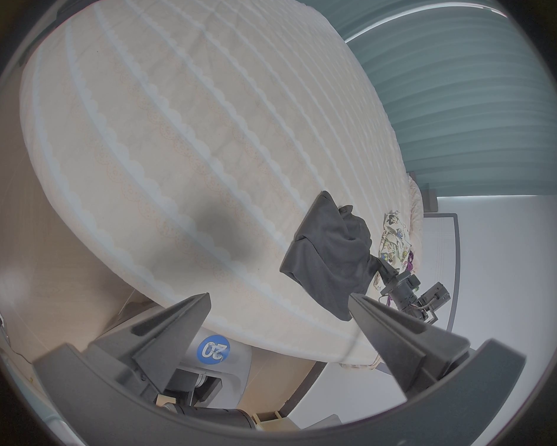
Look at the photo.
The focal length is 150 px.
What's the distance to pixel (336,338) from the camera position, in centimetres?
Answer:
Approximately 36.0 centimetres
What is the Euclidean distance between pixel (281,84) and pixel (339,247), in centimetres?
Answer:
Approximately 35.4 centimetres
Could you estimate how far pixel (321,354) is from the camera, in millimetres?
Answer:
Approximately 330 millimetres
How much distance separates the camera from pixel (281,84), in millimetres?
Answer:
Approximately 247 millimetres
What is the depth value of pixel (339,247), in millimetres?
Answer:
Approximately 292 millimetres
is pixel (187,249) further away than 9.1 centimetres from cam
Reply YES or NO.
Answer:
YES
